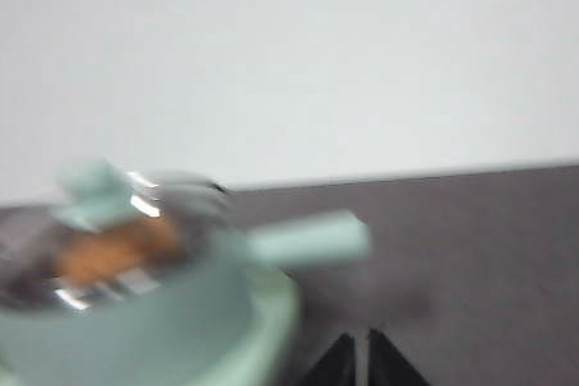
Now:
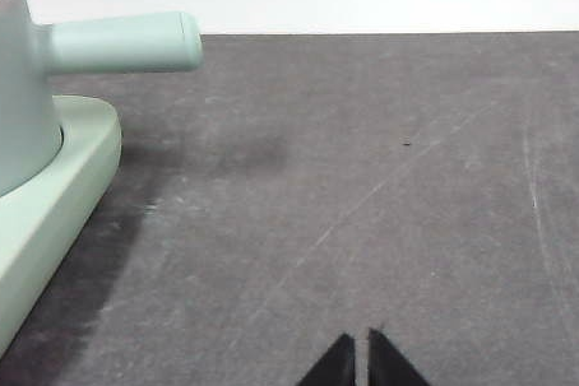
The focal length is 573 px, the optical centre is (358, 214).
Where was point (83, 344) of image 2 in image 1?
out of view
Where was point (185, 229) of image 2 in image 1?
hidden
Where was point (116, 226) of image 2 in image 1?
[295, 379]
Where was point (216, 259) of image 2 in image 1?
out of view
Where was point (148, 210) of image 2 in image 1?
hidden
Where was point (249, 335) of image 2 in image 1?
out of view
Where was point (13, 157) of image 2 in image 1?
[226, 339]
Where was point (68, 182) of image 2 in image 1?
[264, 356]
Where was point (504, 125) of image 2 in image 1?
out of view
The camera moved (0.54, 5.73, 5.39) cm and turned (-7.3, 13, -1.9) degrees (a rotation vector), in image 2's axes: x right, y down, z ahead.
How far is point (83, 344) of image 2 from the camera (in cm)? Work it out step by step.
Same point in image 1: out of view, so can't triangulate
Depth ~ 27.6 cm
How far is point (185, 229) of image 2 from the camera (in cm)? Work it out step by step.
Same point in image 1: hidden, so can't triangulate
Depth ~ 35.4 cm
